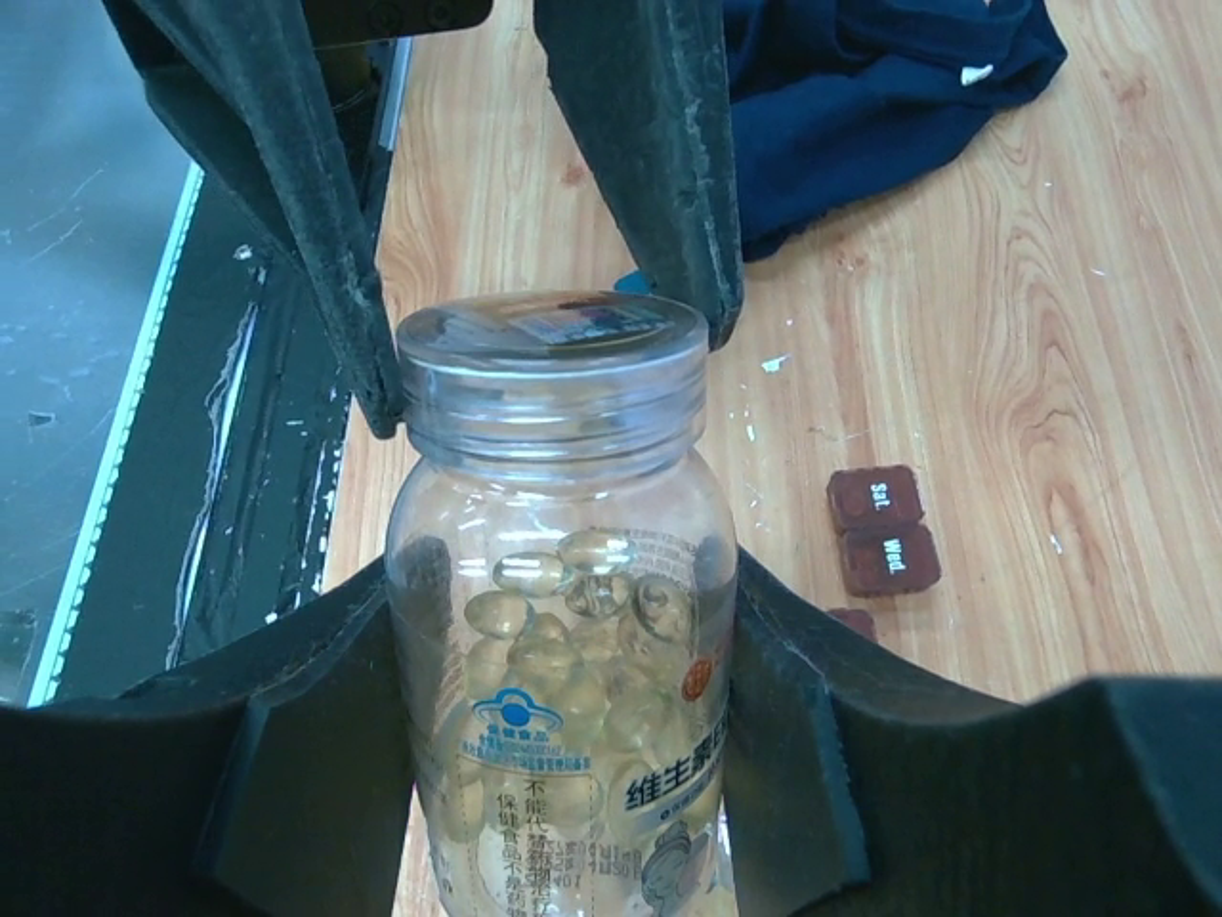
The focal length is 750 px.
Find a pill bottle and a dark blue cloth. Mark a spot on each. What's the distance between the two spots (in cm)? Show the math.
Pill bottle: pixel (562, 549), depth ~ 8.7 cm
Dark blue cloth: pixel (850, 96), depth ~ 38.7 cm
Gap across the image ~ 24.0 cm
Depth gap = 38.7 - 8.7 = 30.0 cm
Distance = sqrt(gap across the image**2 + depth gap**2) = sqrt(24.0**2 + 30.0**2) = 38.4 cm
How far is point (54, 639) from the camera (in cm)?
35.1
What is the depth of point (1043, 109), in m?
0.455
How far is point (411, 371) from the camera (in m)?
0.090
